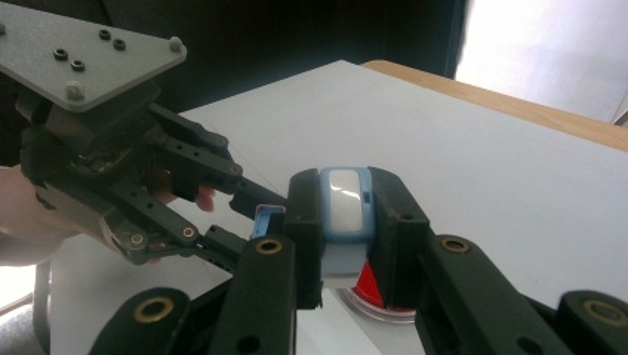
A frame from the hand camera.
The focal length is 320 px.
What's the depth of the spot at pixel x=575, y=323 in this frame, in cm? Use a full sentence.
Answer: Relative to the camera, the spot at pixel x=575, y=323 sits at a depth of 5.4 cm.
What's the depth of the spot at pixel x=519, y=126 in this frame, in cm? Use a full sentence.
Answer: Relative to the camera, the spot at pixel x=519, y=126 sits at a depth of 37.6 cm.
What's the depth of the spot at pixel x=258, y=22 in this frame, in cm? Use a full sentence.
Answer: Relative to the camera, the spot at pixel x=258, y=22 sits at a depth of 107.0 cm.
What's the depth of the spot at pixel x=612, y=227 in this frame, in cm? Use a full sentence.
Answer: Relative to the camera, the spot at pixel x=612, y=227 sits at a depth of 24.9 cm.
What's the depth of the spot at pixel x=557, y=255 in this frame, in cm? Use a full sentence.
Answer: Relative to the camera, the spot at pixel x=557, y=255 sits at a depth of 23.3 cm.
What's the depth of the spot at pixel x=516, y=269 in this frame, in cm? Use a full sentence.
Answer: Relative to the camera, the spot at pixel x=516, y=269 sits at a depth of 22.7 cm.
